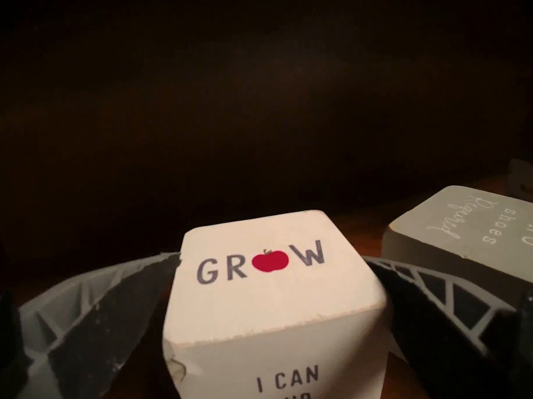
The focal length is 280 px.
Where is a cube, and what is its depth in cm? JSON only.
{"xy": [279, 318], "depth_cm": 8.1}
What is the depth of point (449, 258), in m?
0.105
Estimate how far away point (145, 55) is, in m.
0.250
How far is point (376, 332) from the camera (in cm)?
8.7
